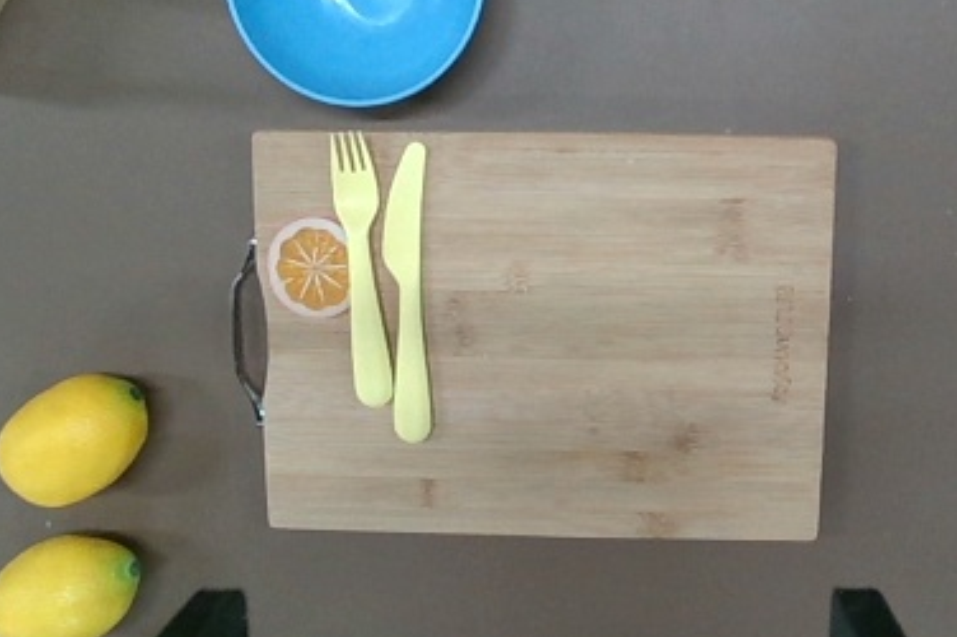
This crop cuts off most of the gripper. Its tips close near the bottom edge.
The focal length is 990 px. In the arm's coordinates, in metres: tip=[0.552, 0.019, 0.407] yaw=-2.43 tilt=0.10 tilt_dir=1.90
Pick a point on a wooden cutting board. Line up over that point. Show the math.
Wooden cutting board: pixel (627, 284)
Going straight down, the gripper lands at: (610, 223)
Error right in the image ~ 0.009 m
Error up in the image ~ -0.034 m
Image right, in the arm's axes = (cos(yaw), sin(yaw)) = (cos(-2.43), sin(-2.43)) = (-0.757, -0.653)
Image up, in the arm's axes = (-sin(yaw), cos(yaw)) = (0.653, -0.757)
Move = error right * image right + error up * image up = 0.009 * (-0.757, -0.653) + (-0.034) * (0.653, -0.757) = (-0.029, 0.020) m
Goal = tip + move = (0.552, 0.019) + (-0.029, 0.020) = (0.523, 0.039) m
Distance to move = sqrt((-0.029)**2 + 0.020**2) = 0.035 m
Lined up already (within 0.02 m)? 0.035 >= 0.02, so no
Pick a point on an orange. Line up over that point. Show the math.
Orange: pixel (309, 250)
Going straight down, the gripper lands at: (610, 223)
Error right in the image ~ -0.171 m
Error up in the image ~ -0.011 m
Image right, in the arm's axes = (cos(yaw), sin(yaw)) = (cos(-2.43), sin(-2.43)) = (-0.757, -0.653)
Image up, in the arm's axes = (-sin(yaw), cos(yaw)) = (0.653, -0.757)
Move = error right * image right + error up * image up = -0.171 * (-0.757, -0.653) + (-0.011) * (0.653, -0.757) = (0.122, 0.120) m
Goal = tip + move = (0.552, 0.019) + (0.122, 0.120) = (0.674, 0.139) m
Distance to move = sqrt(0.122**2 + 0.120**2) = 0.171 m
Lined up already (within 0.02 m)? 0.171 >= 0.02, so no
